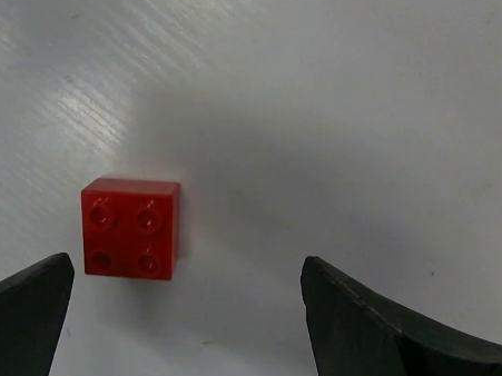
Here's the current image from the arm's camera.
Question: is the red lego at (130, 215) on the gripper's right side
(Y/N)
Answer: N.

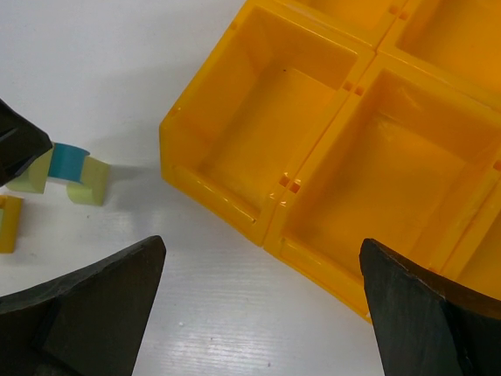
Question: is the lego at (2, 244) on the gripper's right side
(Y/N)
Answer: N.

